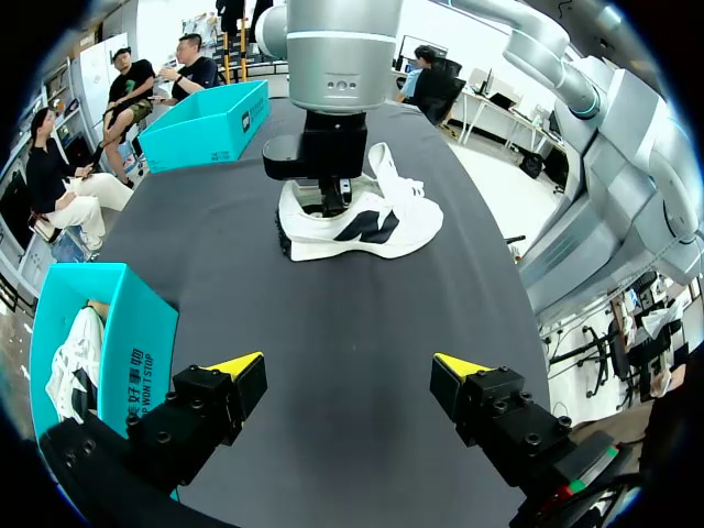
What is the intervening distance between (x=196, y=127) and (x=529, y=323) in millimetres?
845

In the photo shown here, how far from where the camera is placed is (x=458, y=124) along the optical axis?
285.5cm

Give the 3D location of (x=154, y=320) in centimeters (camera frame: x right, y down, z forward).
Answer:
(-25.7, 6.7, 21.9)

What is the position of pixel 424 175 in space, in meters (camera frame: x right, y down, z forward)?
(0.191, -0.244, 0.547)

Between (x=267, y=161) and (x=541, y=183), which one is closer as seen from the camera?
(x=267, y=161)

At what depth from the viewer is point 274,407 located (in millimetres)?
246

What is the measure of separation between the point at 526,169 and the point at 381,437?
12.888 ft

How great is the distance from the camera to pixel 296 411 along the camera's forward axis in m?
0.247

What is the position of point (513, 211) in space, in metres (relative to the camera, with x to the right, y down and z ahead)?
(1.629, -0.578, 1.858)

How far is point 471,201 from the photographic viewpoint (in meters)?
0.523

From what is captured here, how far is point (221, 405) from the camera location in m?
0.058

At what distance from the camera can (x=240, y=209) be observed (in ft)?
1.334

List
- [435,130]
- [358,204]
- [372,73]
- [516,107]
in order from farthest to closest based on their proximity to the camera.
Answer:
[516,107] > [435,130] > [358,204] > [372,73]

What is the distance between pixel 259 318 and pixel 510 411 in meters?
0.313

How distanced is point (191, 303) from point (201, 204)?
228 millimetres

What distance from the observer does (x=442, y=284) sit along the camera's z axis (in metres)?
0.376

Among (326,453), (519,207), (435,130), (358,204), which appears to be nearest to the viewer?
(326,453)

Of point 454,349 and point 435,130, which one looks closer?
point 454,349

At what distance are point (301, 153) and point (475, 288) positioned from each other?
14.18 inches

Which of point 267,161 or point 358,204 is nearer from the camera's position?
point 267,161

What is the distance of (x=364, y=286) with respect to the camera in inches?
13.98

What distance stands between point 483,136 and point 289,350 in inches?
168.86

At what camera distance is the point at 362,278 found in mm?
362
